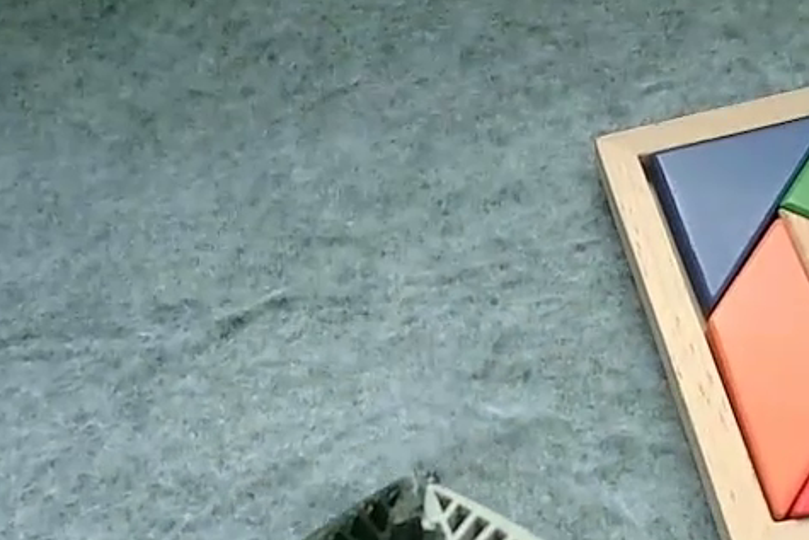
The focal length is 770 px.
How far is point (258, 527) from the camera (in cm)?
18.2
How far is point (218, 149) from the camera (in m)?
0.239
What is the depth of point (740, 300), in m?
0.180
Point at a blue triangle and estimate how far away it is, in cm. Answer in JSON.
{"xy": [721, 188], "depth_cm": 19.5}
